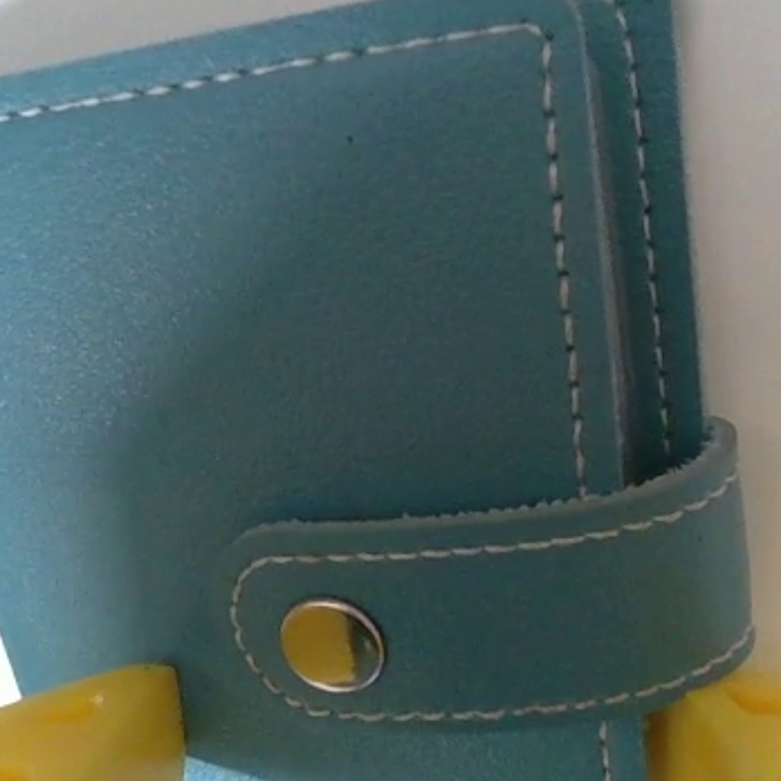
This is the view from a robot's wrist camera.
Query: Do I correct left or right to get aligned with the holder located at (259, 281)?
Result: Left
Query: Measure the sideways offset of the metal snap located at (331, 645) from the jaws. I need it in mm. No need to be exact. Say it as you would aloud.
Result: Seven millimetres to the left
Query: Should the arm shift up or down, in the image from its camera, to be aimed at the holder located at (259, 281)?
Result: Up
